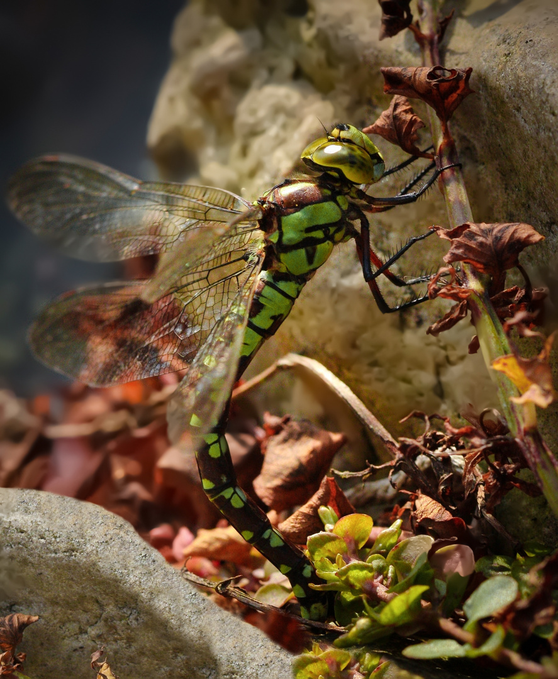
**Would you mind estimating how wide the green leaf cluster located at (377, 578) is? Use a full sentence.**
The real width of the green leaf cluster located at (377, 578) is roughly 1.7 centimetres.

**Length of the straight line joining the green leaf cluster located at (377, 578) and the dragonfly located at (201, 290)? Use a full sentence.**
The estimated distance from the dragonfly located at (201, 290) to the green leaf cluster located at (377, 578) is 4.8 centimetres.

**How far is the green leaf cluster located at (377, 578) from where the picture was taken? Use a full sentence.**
In camera coordinates, the green leaf cluster located at (377, 578) has a depth of 9.4 centimetres.

